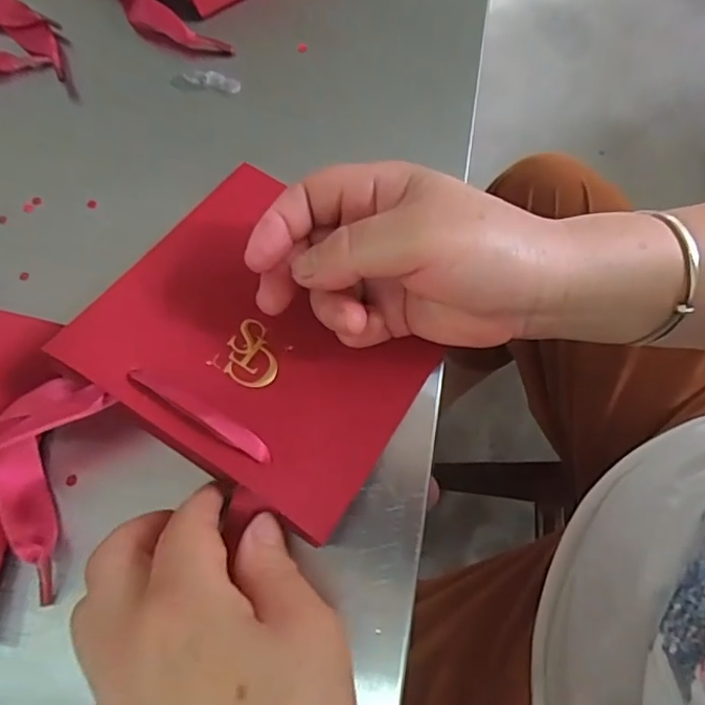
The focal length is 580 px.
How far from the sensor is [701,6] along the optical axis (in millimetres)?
1447

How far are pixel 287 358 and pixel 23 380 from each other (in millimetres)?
119

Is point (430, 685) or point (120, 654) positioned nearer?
point (120, 654)

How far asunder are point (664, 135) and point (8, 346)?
4.687ft

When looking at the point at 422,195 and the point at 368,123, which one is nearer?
the point at 422,195

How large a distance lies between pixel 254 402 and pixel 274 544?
0.198 feet

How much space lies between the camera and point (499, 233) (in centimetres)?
21.6

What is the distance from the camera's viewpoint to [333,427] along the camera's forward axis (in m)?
0.251

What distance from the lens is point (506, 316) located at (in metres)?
0.235

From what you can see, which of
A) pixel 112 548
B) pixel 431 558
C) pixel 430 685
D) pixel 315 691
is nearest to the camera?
pixel 315 691

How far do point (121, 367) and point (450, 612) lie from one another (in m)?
0.312

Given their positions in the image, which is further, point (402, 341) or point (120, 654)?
point (402, 341)

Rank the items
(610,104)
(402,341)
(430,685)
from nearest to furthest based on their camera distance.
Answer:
(402,341) → (430,685) → (610,104)

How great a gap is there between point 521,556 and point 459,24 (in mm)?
462

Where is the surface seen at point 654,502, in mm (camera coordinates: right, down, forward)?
(175, 87, 337)

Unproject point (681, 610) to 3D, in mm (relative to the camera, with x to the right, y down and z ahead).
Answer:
(147, 115, 261)

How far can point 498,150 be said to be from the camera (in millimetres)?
1172

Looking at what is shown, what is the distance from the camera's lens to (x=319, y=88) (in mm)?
578

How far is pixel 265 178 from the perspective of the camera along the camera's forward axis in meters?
0.305

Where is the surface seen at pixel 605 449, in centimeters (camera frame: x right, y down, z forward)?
(22.1, 8.5, 51.1)

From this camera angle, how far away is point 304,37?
1.731ft

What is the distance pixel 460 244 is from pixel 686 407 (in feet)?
1.055

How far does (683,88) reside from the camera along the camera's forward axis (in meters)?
1.337
